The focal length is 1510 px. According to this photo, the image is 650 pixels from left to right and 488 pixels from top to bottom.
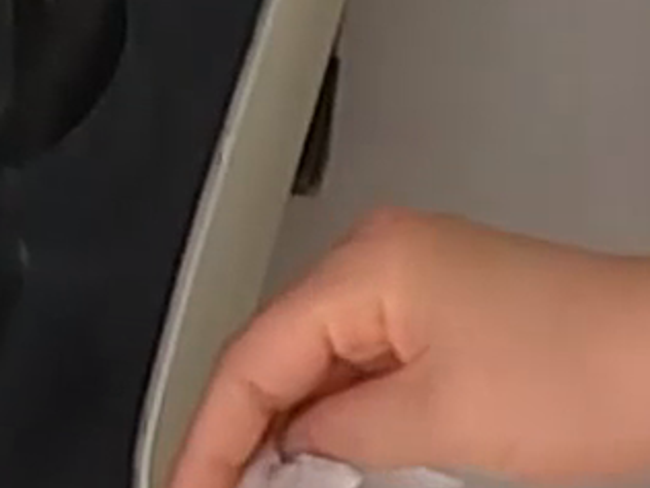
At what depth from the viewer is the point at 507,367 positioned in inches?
12.36

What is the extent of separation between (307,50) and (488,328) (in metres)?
0.189

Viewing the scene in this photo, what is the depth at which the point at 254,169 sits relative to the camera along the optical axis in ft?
1.588

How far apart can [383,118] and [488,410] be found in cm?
44.5

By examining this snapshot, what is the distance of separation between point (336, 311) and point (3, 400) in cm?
11.0

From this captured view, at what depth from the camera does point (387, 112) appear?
75.0 centimetres

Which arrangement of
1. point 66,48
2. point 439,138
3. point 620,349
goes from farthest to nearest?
point 439,138, point 66,48, point 620,349

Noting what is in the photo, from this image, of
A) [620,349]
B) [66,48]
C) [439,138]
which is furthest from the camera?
[439,138]

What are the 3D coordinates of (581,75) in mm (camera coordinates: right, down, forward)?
(131, -87, 774)

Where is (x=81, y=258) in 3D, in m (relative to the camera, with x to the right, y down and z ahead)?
(-0.060, 0.004, 0.385)

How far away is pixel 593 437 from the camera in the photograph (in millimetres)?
314

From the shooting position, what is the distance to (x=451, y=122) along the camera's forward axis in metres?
0.756

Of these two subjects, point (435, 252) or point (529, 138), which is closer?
point (435, 252)

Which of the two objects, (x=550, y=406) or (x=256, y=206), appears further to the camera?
(x=256, y=206)

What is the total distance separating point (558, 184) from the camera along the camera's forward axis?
75.5 centimetres

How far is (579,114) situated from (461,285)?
0.466 meters

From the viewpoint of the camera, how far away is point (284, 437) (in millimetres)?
354

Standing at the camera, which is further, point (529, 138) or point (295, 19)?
point (529, 138)

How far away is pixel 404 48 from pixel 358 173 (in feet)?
0.230

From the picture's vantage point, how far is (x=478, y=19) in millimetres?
777

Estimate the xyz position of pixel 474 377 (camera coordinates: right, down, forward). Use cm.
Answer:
(3.1, 2.8, 31.5)

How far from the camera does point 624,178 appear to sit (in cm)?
75.7

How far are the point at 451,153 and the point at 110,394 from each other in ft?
1.241
